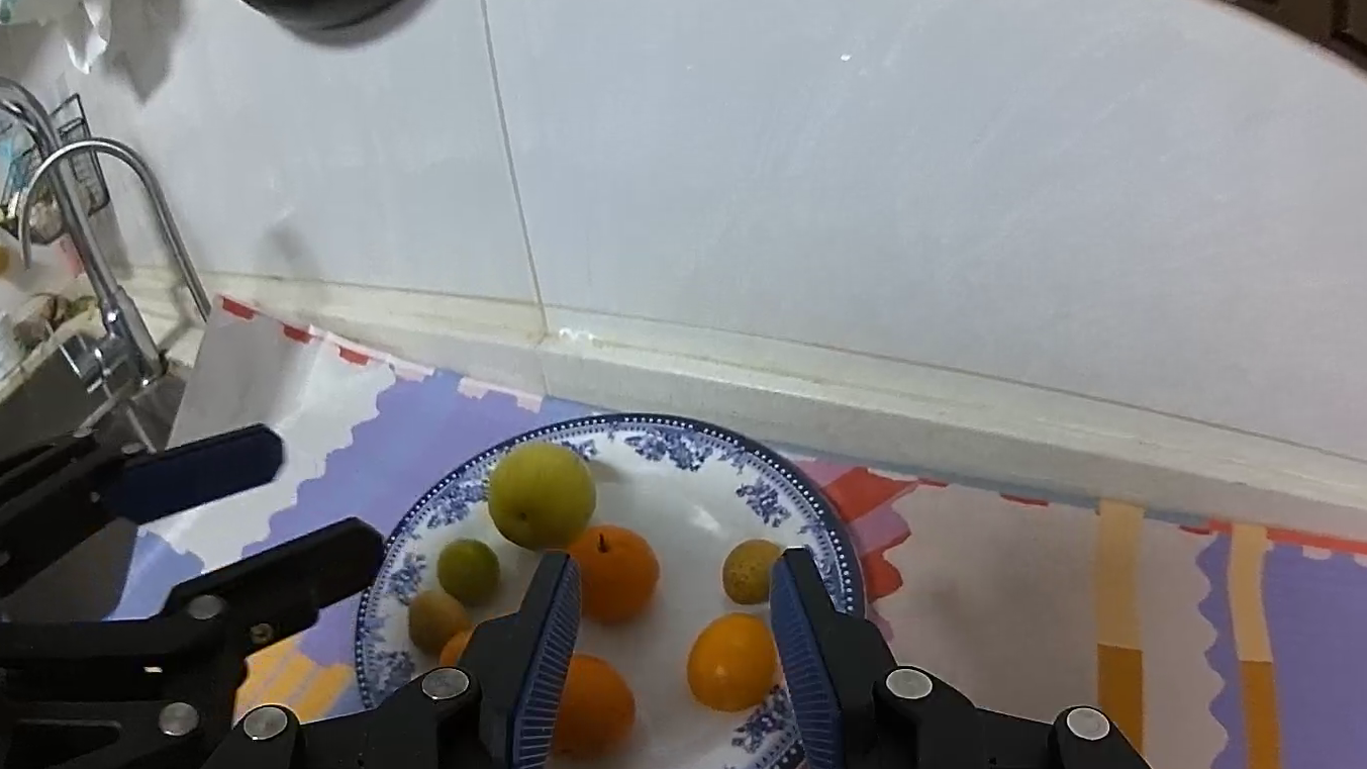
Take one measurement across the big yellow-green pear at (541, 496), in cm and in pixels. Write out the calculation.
Actual size ≈ 5.0 cm
Edge pixels: (486, 496), (596, 496)
Size in the image = 596 - 486 = 110 px
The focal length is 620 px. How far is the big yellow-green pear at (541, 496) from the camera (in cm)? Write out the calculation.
Distance = focal length × actual size / size in the image = 620 × 5.0 / 110 = 28.2 cm
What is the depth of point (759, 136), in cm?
23.7
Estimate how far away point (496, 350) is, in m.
0.358
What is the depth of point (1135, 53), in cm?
15.2
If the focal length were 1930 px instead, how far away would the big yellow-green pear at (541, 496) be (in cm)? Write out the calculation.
Distance = focal length × actual size / size in the image = 1930 × 5.0 / 110 = 87.7 cm
